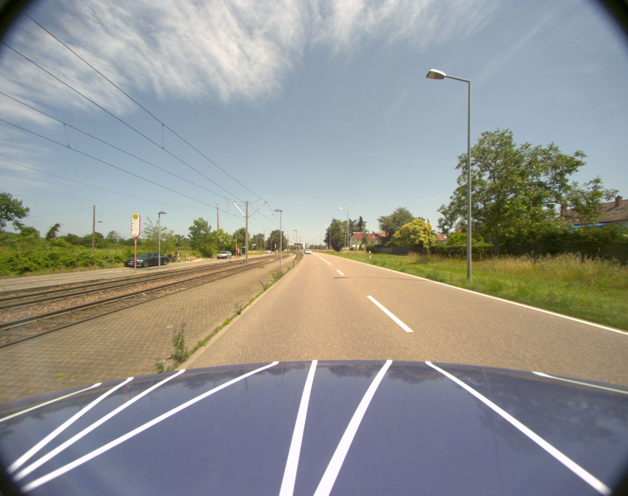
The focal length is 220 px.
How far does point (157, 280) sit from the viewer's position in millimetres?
12175

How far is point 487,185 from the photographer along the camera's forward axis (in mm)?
19377

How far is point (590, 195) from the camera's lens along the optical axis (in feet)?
46.6

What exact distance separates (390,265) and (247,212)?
16.8 metres

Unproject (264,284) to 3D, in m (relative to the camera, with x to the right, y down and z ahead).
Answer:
(-2.30, 1.57, 10.06)

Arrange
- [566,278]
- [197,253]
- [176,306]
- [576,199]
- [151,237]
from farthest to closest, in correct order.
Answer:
[197,253] → [151,237] → [576,199] → [566,278] → [176,306]

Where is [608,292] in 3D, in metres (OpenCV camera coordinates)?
(9.15, 1.32, 6.87)

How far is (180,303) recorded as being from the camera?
6.47 meters

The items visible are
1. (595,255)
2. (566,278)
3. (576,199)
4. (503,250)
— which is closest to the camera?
(566,278)

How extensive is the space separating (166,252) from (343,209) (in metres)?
27.3

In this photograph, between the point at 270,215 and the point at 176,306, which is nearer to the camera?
the point at 176,306

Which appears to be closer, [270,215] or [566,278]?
[566,278]

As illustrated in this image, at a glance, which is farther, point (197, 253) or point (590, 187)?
point (197, 253)

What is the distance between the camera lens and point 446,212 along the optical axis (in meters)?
19.5

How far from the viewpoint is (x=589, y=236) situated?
45.4 feet

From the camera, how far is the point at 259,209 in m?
25.5

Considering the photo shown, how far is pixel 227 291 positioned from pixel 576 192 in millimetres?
23438

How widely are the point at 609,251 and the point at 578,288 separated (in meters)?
10.4

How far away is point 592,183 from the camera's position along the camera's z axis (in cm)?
1463

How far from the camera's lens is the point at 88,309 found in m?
6.43

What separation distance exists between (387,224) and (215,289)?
50032 millimetres

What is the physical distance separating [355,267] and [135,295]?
1445 cm

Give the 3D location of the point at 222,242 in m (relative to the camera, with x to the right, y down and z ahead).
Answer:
(-20.70, -1.85, 48.94)
